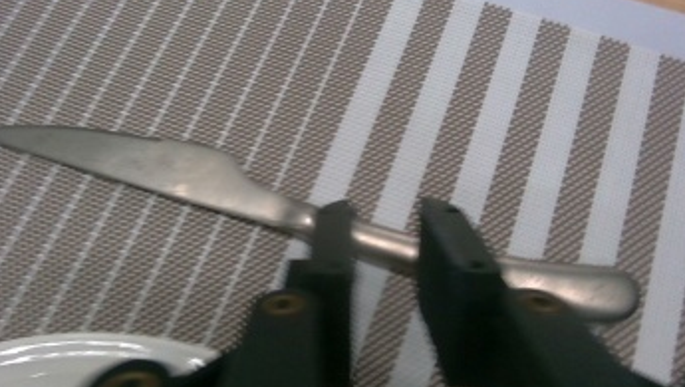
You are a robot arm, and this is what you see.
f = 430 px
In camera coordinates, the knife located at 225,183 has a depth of 0.15 m.
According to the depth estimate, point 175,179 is 0.15 m from the camera.
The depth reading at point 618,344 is 0.13 m.
